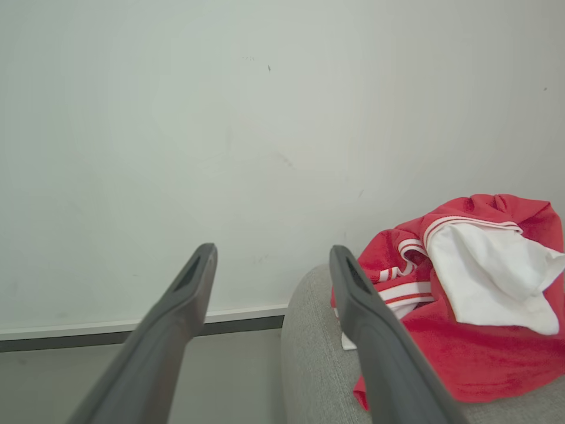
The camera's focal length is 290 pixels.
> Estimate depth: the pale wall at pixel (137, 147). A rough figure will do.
53 cm
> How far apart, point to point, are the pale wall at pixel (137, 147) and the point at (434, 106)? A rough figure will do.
56 cm
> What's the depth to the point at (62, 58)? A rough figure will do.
47 cm
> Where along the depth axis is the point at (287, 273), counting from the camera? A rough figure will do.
67 cm
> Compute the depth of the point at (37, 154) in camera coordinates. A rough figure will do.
52 cm
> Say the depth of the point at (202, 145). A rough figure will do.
54 cm
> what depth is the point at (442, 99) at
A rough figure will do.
56 cm
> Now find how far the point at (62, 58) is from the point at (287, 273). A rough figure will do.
58 cm
